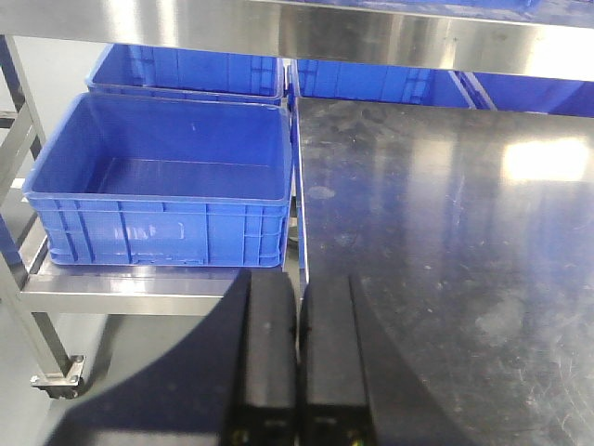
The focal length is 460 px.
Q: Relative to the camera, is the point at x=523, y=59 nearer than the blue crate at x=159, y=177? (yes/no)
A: Yes.
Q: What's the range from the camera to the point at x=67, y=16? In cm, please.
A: About 45.5 centimeters.
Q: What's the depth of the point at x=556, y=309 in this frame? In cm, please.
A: About 34.4 centimeters.
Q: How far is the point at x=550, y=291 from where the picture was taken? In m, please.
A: About 0.357 meters.
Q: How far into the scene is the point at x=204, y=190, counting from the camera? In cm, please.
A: About 99.2 centimeters.
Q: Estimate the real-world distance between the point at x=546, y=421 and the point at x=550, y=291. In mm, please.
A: About 115 millimeters.
